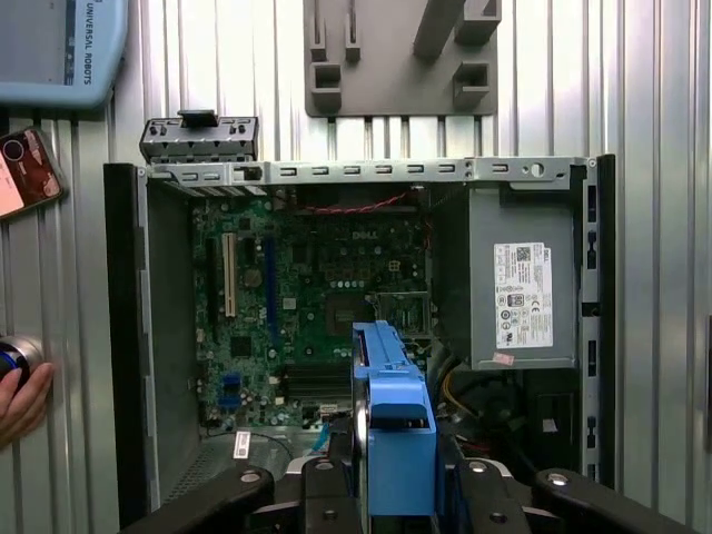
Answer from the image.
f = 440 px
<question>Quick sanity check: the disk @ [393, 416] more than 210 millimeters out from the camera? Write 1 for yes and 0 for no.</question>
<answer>0</answer>
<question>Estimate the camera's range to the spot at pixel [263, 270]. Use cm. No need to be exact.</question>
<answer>Close to 46 centimeters.</answer>
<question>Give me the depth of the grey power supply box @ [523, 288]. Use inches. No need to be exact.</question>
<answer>Close to 13 inches.</answer>
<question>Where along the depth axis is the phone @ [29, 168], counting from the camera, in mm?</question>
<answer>Estimated at 457 millimeters.</answer>
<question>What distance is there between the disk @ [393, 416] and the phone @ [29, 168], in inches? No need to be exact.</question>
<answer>It comes to 20 inches.</answer>
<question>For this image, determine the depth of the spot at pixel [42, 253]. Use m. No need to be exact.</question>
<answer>Around 0.47 meters.</answer>
